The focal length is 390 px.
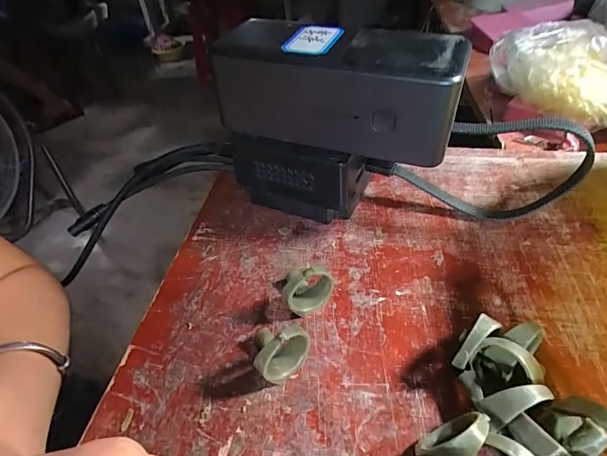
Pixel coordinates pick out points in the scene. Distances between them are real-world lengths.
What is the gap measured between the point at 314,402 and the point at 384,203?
13.6cm

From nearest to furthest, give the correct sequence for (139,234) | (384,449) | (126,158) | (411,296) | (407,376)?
(384,449) → (407,376) → (411,296) → (139,234) → (126,158)

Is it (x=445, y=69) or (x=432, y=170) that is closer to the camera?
(x=445, y=69)

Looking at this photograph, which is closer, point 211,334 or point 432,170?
point 211,334

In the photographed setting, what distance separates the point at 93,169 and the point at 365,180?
5.828 ft

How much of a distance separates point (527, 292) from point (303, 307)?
11.6 cm

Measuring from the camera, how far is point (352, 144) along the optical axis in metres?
0.205

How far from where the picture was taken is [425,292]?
0.675 ft

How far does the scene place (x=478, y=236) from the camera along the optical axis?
9.12 inches

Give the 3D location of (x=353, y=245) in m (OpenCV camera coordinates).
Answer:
(0.030, 0.011, 0.232)

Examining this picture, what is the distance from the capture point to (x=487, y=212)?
9.43 inches

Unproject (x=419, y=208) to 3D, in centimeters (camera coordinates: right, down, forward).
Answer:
(7.5, -1.3, 25.2)

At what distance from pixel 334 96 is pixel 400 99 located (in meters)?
0.031

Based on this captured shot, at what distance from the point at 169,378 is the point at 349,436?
85mm

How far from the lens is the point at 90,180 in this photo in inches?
67.66

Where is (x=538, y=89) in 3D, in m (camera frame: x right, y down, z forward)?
(0.194, -0.115, 0.321)

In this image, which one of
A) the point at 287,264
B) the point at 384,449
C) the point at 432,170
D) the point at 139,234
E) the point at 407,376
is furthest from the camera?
the point at 139,234

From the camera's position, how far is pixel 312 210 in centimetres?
24.4

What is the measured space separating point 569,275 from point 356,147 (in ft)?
0.436

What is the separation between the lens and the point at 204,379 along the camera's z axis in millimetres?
179

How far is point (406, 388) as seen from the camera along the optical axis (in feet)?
0.560

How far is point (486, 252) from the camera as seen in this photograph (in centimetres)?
22.3

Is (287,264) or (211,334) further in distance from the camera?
(287,264)
